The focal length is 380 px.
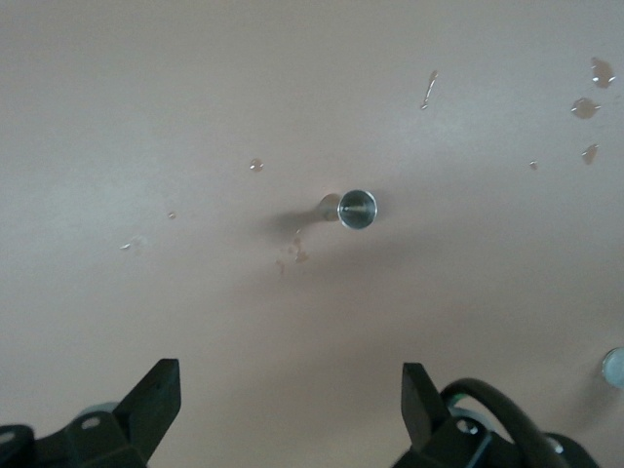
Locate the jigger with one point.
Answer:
[357,209]

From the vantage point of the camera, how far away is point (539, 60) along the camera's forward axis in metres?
0.612

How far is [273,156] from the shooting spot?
0.538m

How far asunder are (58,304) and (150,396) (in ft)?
1.551

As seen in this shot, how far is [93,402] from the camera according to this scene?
51.9 centimetres

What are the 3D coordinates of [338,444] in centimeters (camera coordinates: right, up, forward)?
(3.8, -32.9, 60.1)

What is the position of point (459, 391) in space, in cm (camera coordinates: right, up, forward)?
(6.4, -6.8, 16.7)

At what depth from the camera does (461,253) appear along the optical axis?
0.615 metres

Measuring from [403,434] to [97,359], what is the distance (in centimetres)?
48.6

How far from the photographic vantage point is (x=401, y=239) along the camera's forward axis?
59.1 centimetres

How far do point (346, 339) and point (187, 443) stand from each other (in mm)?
279

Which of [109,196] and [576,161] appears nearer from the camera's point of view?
[109,196]

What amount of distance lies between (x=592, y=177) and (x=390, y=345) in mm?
461

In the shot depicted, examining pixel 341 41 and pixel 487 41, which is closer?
pixel 341 41

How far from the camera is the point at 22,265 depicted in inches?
19.12

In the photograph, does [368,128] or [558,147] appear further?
[558,147]

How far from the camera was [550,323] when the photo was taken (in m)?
0.665

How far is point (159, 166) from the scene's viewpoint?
20.02 inches
